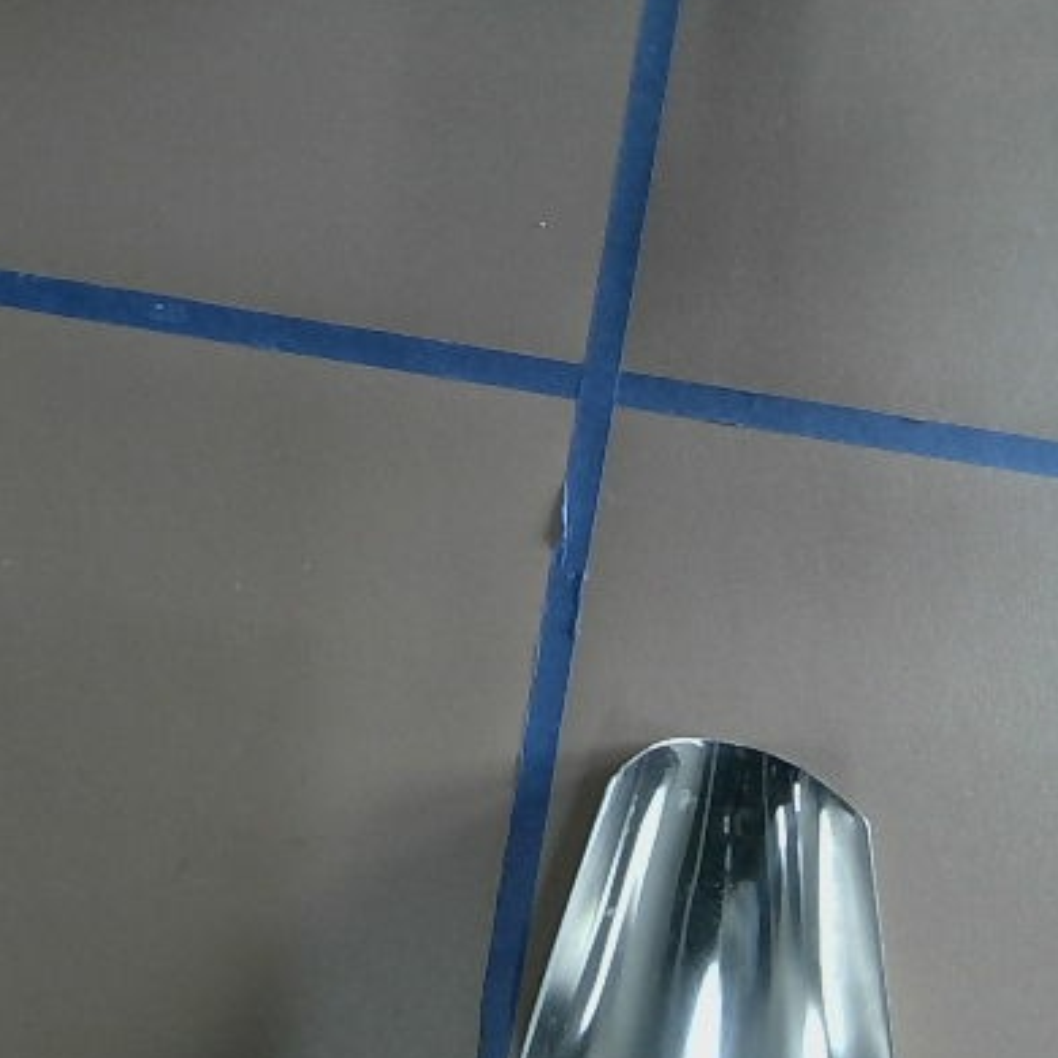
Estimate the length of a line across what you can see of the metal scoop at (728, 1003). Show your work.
True size ~ 9.5 cm
Endpoints: (535, 1003), (888, 1003)
Size in pixels = 888 - 535 = 353 px
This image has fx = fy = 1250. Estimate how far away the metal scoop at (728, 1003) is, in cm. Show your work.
Distance = focal length * true size / size in pixels = 1250 * 9.5 / 353 = 33.6 cm
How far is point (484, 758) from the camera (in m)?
0.350
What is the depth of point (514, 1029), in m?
0.350
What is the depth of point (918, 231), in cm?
35.4
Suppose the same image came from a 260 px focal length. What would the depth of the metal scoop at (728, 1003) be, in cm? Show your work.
Distance = focal length * true size / size in pixels = 260 * 9.5 / 353 = 7.0 cm
